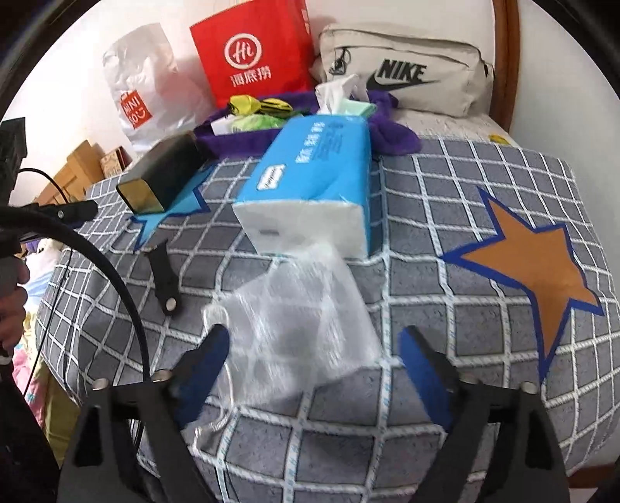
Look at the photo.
From the viewpoint of this shot, is point (518,227) under 85mm away?
Answer: Nope.
how much further is point (199,104) than point (426,106) from the cam
Measure in mm. Number only.
Answer: 79
Pick the farther one: point (147,120) or point (333,378).
Answer: point (147,120)
Distance of point (184,212) from the lens? Measure in mm. Number only.
Answer: 252
Please tell me the depth of point (176,93) as seen from the camera. Measure in mm. Number only.
Answer: 366
What's the spatial distance between point (184,212) and point (333,378)? Measure in mm. Number only.
Answer: 246
